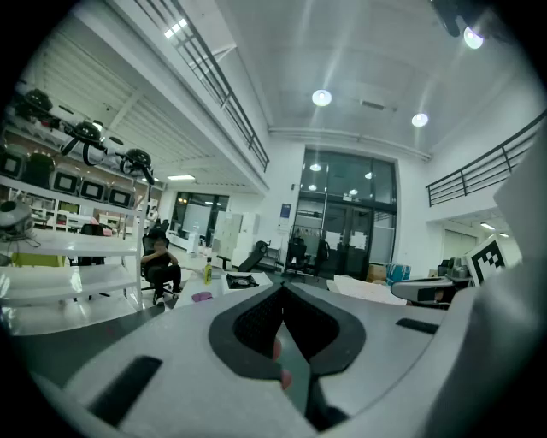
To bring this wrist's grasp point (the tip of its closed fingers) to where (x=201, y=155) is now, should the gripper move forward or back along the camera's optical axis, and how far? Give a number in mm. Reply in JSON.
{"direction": "forward", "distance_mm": 2411}

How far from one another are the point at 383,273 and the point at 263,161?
5055 millimetres

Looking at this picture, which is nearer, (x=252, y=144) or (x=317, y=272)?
(x=252, y=144)

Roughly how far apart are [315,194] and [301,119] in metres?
2.555

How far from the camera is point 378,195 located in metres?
3.859

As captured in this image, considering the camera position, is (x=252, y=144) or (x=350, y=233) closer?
(x=252, y=144)

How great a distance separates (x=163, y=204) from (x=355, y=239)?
305.52 inches

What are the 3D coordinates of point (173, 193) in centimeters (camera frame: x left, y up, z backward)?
(454.7, 113.8, -462.2)

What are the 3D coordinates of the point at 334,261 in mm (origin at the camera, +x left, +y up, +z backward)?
(-1719, -1289, -3768)

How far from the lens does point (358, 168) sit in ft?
13.515

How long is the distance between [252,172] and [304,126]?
8.747 ft

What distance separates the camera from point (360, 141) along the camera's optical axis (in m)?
3.675

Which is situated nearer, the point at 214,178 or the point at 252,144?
the point at 252,144

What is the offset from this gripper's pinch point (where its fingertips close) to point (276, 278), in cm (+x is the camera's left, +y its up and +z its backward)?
(8.7, -149.2, -314.1)

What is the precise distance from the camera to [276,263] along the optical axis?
370.3cm

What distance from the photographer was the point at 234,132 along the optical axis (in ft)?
6.280

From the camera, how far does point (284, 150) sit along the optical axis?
437.8 centimetres

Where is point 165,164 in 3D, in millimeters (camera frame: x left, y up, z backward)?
(3353, 1633, -2906)

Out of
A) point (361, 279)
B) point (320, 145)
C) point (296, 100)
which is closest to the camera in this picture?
point (296, 100)

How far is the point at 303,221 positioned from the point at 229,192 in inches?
111.77

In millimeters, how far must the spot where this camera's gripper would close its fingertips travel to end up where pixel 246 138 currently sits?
3445

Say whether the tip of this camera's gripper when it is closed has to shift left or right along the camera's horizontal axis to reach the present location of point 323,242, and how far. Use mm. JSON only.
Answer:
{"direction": "right", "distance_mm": 1317}

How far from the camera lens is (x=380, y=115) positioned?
8.400ft

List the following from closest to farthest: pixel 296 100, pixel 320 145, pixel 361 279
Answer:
pixel 296 100 → pixel 361 279 → pixel 320 145

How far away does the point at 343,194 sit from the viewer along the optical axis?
4.039 m

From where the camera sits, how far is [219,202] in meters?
4.817

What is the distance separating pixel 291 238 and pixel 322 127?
3.848 m
